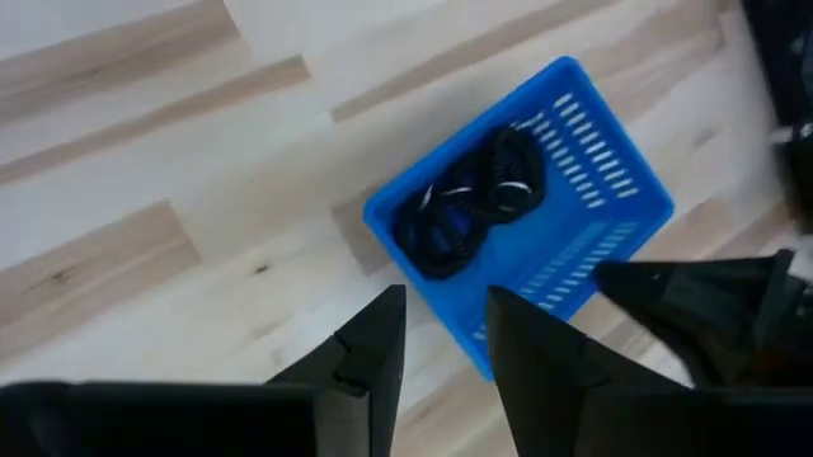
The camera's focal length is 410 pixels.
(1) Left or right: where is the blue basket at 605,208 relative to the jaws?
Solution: Right
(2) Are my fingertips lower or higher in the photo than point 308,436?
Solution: Higher
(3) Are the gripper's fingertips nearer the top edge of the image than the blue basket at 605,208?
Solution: No
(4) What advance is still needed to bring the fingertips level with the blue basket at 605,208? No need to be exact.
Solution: 16 cm
